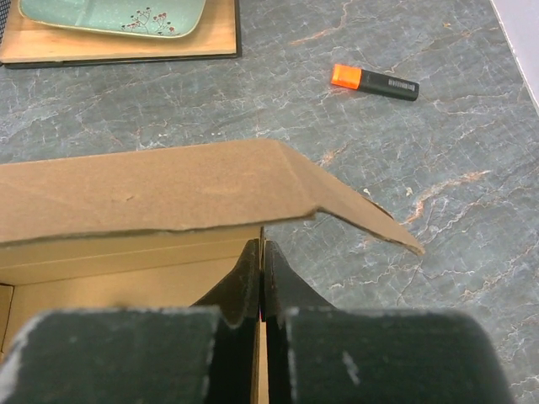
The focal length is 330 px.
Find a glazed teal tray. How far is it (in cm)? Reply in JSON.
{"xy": [154, 18], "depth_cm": 40.2}
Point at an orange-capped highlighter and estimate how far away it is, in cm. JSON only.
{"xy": [358, 79], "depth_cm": 39.1}
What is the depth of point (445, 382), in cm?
3.0
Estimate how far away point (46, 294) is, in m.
0.312
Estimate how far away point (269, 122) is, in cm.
38.7
